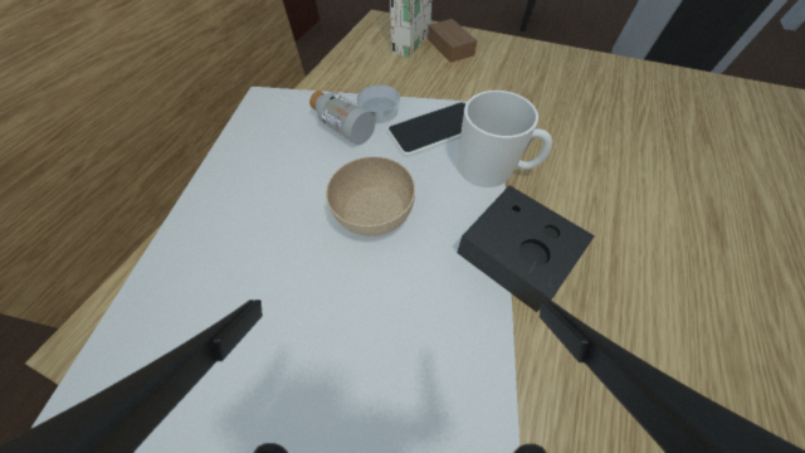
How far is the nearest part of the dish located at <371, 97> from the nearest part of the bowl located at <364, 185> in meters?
0.118 metres

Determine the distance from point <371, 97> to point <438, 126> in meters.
0.132 metres

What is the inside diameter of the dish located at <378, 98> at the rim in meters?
0.067 metres

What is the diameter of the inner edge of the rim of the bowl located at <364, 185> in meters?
0.101 metres

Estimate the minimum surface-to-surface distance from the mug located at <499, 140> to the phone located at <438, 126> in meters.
0.027 metres

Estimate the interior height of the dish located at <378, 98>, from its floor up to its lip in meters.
0.020 metres

